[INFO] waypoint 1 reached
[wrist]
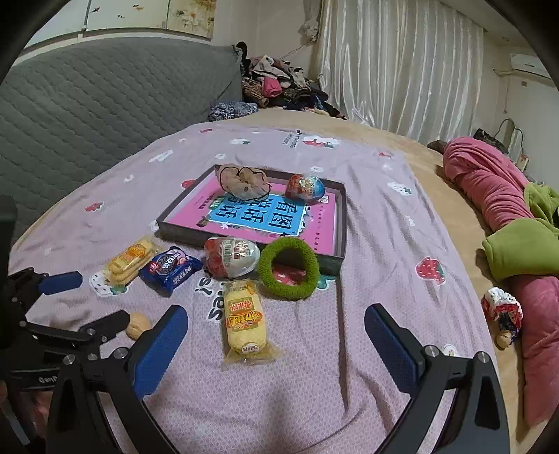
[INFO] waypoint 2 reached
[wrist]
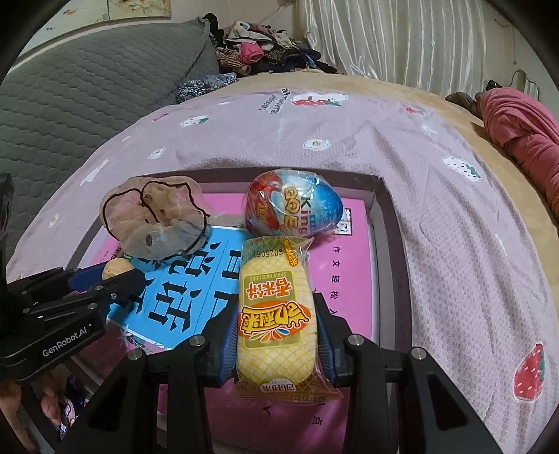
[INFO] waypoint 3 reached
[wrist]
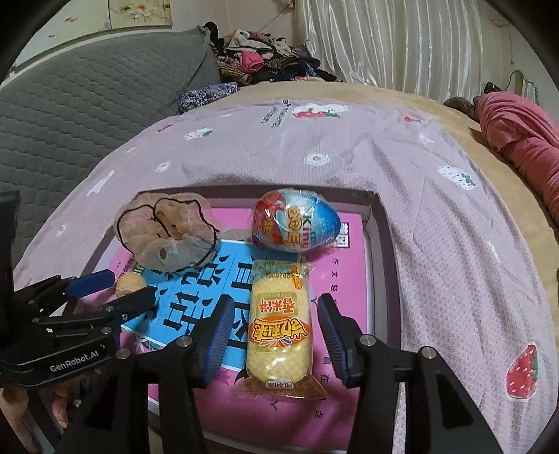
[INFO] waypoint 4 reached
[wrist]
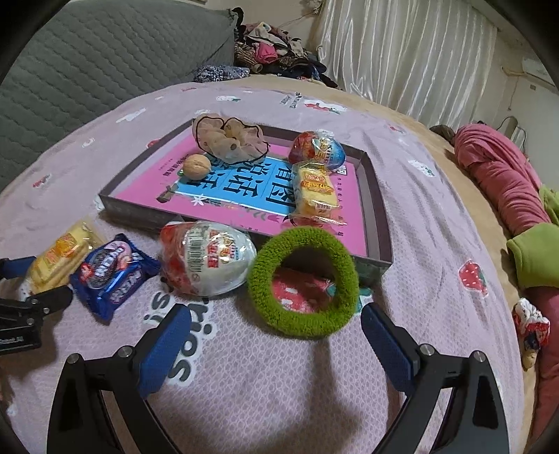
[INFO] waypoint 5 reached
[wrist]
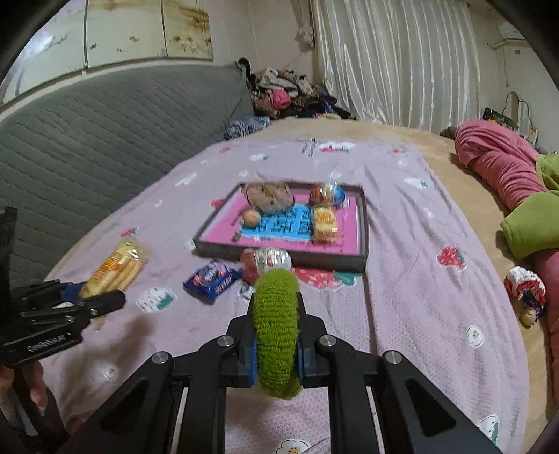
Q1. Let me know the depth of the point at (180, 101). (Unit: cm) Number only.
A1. 86.8

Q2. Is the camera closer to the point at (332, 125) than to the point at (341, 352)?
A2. Nope

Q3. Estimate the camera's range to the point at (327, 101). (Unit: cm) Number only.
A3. 178.7

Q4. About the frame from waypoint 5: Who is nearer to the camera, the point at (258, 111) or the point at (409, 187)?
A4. point at (409, 187)

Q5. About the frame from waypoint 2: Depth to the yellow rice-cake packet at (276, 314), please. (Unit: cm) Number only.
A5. 10.0

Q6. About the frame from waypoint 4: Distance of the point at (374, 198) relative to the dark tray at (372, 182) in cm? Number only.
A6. 3.5

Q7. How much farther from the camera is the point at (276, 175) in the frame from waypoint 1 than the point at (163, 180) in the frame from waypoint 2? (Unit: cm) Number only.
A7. 29.5

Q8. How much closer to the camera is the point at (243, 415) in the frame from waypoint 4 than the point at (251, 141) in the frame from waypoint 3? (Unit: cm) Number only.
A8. 25.7

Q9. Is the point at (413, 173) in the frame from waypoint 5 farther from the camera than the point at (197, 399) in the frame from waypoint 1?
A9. Yep

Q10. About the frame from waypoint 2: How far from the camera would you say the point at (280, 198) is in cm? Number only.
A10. 14.3

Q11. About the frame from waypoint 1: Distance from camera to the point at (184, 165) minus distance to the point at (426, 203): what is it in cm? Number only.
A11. 7.3

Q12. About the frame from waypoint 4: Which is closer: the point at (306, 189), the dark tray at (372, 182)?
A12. point at (306, 189)

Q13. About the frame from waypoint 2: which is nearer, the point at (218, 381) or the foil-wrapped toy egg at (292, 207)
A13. point at (218, 381)

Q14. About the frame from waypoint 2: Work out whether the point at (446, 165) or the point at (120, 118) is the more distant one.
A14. point at (120, 118)

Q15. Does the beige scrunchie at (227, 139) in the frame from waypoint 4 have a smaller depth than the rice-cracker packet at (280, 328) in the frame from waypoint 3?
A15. Nope

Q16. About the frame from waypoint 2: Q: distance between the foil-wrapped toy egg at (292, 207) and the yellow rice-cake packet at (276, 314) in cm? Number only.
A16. 7.2

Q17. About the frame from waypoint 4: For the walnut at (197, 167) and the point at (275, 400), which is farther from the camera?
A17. walnut at (197, 167)

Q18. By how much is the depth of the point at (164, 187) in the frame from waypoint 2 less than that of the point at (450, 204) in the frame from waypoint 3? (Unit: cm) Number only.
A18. 2.9

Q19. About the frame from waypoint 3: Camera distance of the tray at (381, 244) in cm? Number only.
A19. 17.0

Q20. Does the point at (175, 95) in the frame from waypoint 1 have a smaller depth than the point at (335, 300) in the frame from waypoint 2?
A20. Nope

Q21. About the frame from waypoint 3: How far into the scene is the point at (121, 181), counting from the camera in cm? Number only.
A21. 34.9

